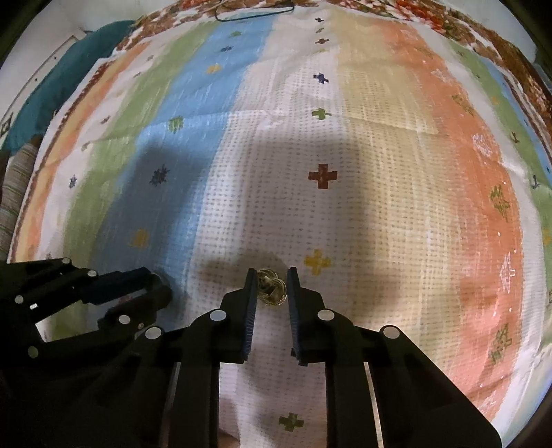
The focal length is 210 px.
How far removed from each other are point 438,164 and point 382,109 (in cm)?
7.0

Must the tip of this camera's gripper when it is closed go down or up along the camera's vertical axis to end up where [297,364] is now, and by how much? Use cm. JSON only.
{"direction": "down", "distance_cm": 4.7}

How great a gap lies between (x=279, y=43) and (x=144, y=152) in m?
0.232

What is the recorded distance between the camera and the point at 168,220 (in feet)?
0.502

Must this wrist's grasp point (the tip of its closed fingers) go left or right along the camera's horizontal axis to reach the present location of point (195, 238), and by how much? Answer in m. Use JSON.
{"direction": "left", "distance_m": 0.058}

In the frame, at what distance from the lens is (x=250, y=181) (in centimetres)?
15.0

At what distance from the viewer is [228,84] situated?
0.191 meters

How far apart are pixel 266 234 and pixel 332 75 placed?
17.9 centimetres

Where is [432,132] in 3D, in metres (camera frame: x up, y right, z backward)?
(0.087, 0.147, -0.144)

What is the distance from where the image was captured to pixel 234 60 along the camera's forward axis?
21.4cm

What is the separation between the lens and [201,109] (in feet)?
0.604

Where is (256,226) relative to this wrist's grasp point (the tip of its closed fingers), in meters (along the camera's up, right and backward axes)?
(0.036, -0.014, -0.010)

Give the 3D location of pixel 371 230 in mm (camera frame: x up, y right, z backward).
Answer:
(-3, 62, -127)

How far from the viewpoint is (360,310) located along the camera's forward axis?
114 mm

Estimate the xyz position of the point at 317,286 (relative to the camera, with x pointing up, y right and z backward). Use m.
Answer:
(-0.036, 0.025, -0.122)

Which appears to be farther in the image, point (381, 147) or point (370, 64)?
point (370, 64)

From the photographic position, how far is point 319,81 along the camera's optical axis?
173 mm

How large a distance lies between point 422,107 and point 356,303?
0.661ft

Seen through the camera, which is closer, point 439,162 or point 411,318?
point 411,318

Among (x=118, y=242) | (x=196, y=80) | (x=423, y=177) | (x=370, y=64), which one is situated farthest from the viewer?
(x=196, y=80)

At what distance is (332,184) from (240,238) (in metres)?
0.072

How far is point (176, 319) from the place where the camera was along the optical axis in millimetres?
128

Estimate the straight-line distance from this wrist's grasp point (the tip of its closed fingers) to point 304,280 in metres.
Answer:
0.017

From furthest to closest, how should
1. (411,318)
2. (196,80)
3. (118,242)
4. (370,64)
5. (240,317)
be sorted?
(196,80) > (370,64) > (118,242) > (411,318) > (240,317)

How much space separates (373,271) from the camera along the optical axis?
4.71 inches

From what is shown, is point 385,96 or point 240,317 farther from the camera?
point 385,96

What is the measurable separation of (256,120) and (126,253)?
162 mm
